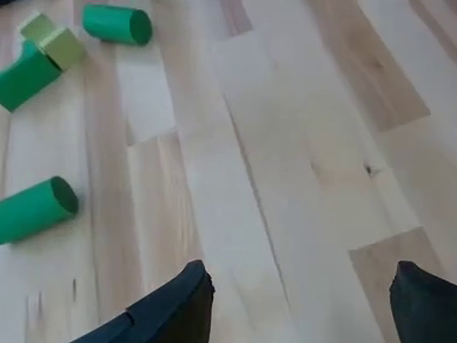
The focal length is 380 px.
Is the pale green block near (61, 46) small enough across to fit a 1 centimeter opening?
Nope
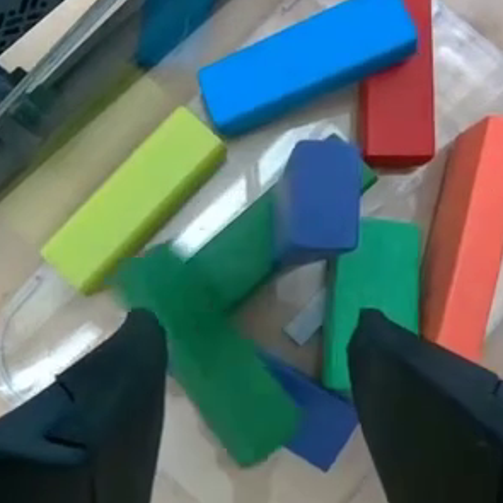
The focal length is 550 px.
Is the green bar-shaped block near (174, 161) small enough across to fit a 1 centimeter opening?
Nope
